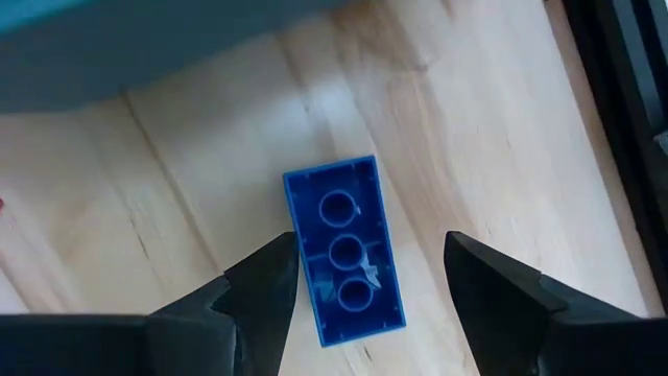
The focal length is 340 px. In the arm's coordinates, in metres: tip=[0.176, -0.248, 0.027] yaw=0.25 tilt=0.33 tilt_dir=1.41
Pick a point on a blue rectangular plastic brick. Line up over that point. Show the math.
Blue rectangular plastic brick: at (332, 191)
Spot straight below the gripper: (363, 239)
Offset right in the image ≈ -0.011 m
Offset up in the image ≈ 0.017 m
Image right, in the arm's axes = (cos(yaw), sin(yaw)) = (cos(0.25), sin(0.25)) = (0.969, 0.247)
Image up, in the arm's axes = (-sin(yaw), cos(yaw)) = (-0.247, 0.969)
Move = offset right × image right + offset up × image up = -0.011 × (0.969, 0.247) + 0.017 × (-0.247, 0.969) = (-0.015, 0.014) m
Goal = tip + move = (0.176, -0.248) + (-0.015, 0.014) = (0.161, -0.234) m
Distance to move = √((-0.015)² + 0.014²) = 0.021 m
Lined up before the move (within 0.02 m)? 0.021 ≥ 0.02, so no
